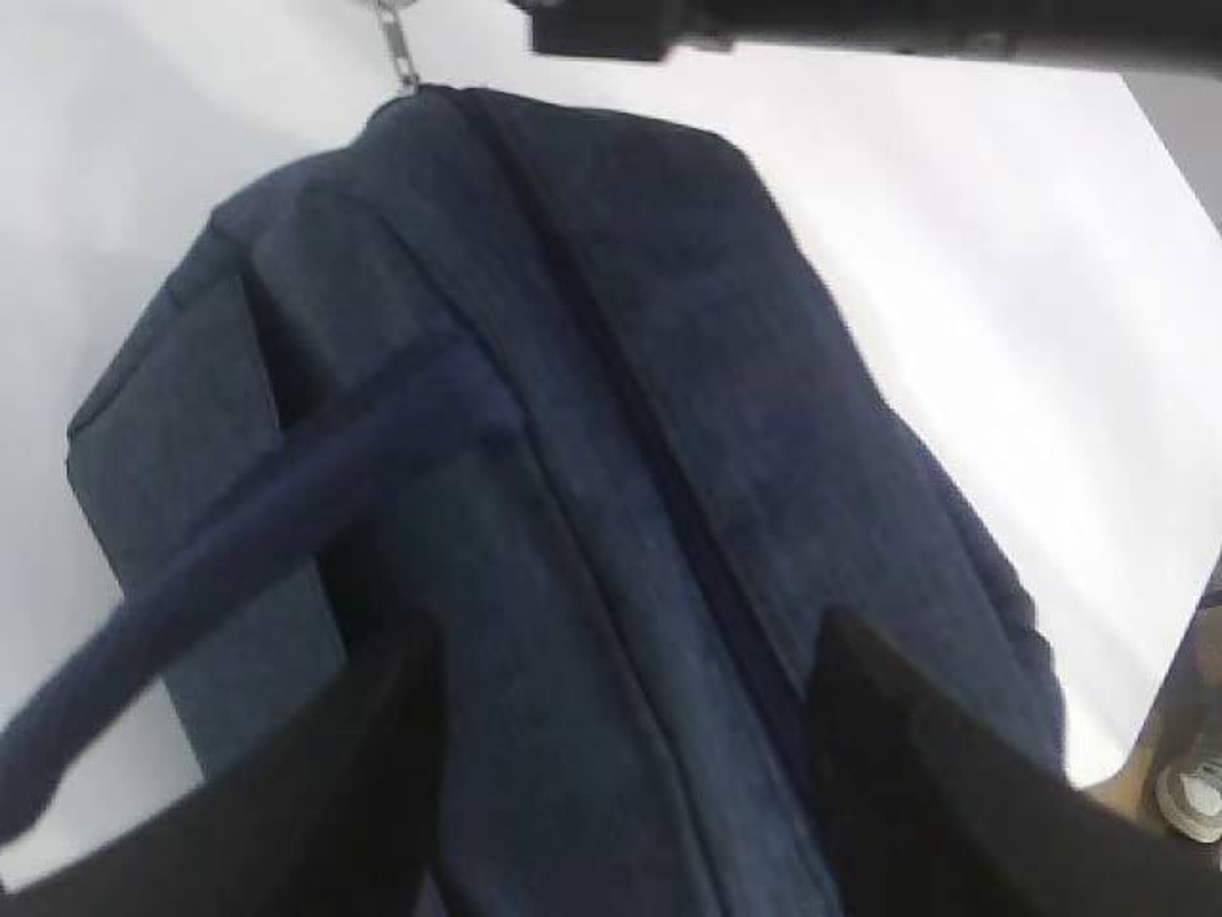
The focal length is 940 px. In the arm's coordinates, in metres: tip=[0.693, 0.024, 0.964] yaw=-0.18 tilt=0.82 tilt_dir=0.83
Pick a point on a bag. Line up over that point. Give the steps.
Bag: at (690, 472)
Where the gripper would land: (498, 705)
Gap right in the image ≈ 0.026 m
Gap up in the image ≈ 0.039 m
Image right, in the arm's axes = (cos(yaw), sin(yaw)) = (cos(-0.18), sin(-0.18)) = (0.984, -0.179)
Image up, in the arm's axes = (-sin(yaw), cos(yaw)) = (0.179, 0.984)
Move = gap right * image right + gap up * image up = 0.026 * (0.984, -0.179) + 0.039 * (0.179, 0.984) = (0.033, 0.034) m
Goal = tip + move = (0.693, 0.024) + (0.033, 0.034) = (0.726, 0.058) m
Distance to move = sqrt(0.033^2 + 0.034^2) = 0.047 m
Already lined up (within 0.02 m)? 0.047 >= 0.02, so no
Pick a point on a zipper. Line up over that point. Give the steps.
Zipper: at (774, 698)
Where the gripper would land: (498, 705)
Gap right in the image ≈ 0.042 m
Gap up in the image ≈ 0.002 m
Image right, in the arm's axes = (cos(yaw), sin(yaw)) = (cos(-0.18), sin(-0.18)) = (0.984, -0.179)
Image up, in the arm's axes = (-sin(yaw), cos(yaw)) = (0.179, 0.984)
Move = gap right * image right + gap up * image up = 0.042 * (0.984, -0.179) + 0.002 * (0.179, 0.984) = (0.042, -0.006) m
Goal = tip + move = (0.693, 0.024) + (0.042, -0.006) = (0.735, 0.018) m
Distance to move = sqrt(0.042^2 + (-0.006)^2) = 0.042 m
Already lined up (within 0.02 m)? 0.042 >= 0.02, so no
